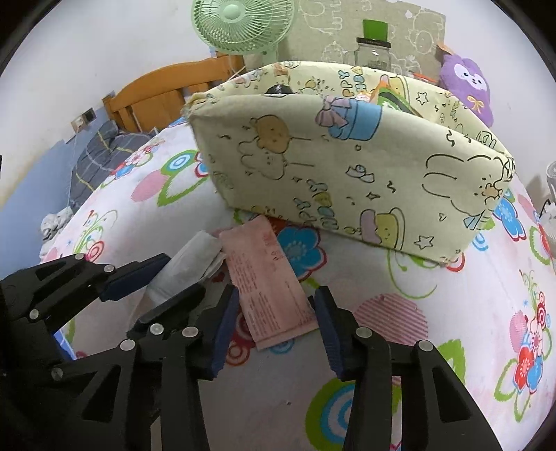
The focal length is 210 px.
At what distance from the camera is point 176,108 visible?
26.86 inches

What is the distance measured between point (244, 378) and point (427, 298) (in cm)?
12.6

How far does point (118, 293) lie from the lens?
104mm

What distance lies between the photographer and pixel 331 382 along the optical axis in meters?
0.095

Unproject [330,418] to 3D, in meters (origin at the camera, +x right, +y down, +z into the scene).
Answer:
(0.030, 0.098, 0.082)

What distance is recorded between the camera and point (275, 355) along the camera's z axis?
0.358 ft

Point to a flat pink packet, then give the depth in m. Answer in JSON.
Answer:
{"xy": [269, 283], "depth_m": 0.129}

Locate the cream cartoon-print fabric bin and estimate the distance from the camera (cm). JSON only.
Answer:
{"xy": [348, 167], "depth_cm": 9.8}

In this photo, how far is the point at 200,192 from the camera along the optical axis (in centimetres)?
20.3

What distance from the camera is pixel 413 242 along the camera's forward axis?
0.114 meters

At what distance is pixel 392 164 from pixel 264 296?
100 mm

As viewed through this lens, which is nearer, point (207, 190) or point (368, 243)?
point (368, 243)

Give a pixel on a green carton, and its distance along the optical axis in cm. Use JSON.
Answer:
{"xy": [393, 99], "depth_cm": 10.5}

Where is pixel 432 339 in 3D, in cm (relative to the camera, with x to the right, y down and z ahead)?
(9.9, 6.4, 9.7)

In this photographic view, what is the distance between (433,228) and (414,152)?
51mm

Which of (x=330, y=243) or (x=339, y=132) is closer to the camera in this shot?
(x=339, y=132)

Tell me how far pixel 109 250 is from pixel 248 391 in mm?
190

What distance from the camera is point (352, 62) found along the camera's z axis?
1.251ft

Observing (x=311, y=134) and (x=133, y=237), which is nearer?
(x=311, y=134)

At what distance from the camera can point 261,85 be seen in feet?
0.529
